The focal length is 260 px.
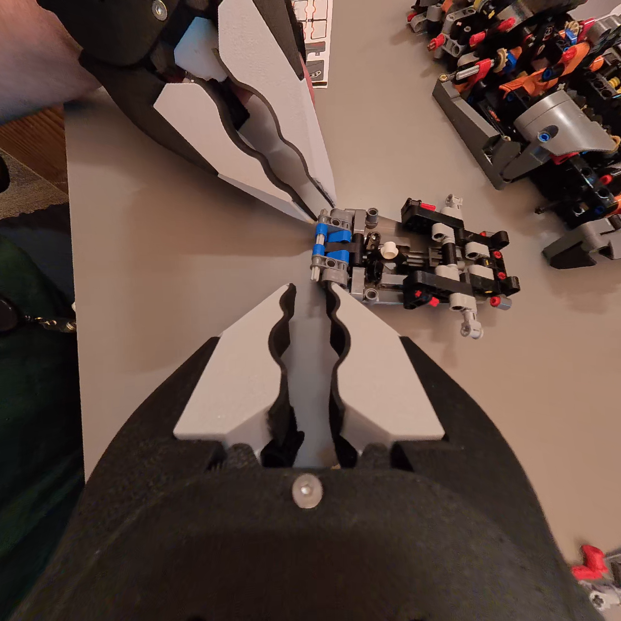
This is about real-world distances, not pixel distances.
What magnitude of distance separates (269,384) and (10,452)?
196 millimetres

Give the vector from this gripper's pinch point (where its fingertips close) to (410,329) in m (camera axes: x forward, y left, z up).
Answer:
(0.017, -0.065, -0.027)

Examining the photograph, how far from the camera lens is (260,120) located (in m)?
0.219

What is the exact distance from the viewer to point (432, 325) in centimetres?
16.9

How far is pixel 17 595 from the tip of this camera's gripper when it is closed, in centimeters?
26.0

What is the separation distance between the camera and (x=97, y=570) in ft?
0.131

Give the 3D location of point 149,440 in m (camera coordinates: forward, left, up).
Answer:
(0.061, 0.038, -0.031)

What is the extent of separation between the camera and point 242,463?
5.7 centimetres

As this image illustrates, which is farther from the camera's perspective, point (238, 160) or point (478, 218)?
point (478, 218)

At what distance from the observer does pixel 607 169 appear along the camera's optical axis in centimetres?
16.2

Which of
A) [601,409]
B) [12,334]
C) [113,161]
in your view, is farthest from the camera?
[113,161]

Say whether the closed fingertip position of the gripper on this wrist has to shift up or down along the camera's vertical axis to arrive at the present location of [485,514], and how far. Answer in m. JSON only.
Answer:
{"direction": "down", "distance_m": 0.054}

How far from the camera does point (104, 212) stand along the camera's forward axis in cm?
20.7

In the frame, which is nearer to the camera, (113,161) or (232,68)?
(232,68)

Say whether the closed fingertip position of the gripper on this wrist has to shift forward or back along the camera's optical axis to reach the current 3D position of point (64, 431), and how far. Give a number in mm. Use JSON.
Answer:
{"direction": "forward", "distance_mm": 26}

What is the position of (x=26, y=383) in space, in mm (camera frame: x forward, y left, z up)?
(170, 185, -48)

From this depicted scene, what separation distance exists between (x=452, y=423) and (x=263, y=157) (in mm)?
159

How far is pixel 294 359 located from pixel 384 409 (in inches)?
4.17

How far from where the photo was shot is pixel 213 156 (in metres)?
0.144

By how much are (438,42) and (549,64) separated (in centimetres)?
7.9

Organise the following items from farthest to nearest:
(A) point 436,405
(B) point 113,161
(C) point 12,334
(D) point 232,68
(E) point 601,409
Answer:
(B) point 113,161 > (C) point 12,334 > (E) point 601,409 > (D) point 232,68 > (A) point 436,405

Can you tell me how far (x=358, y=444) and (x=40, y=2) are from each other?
21.3 centimetres

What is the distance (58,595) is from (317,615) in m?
0.040

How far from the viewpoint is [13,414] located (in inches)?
6.32

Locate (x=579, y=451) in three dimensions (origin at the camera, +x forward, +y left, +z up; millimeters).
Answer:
(146, -151, -79)

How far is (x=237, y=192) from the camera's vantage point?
0.670ft
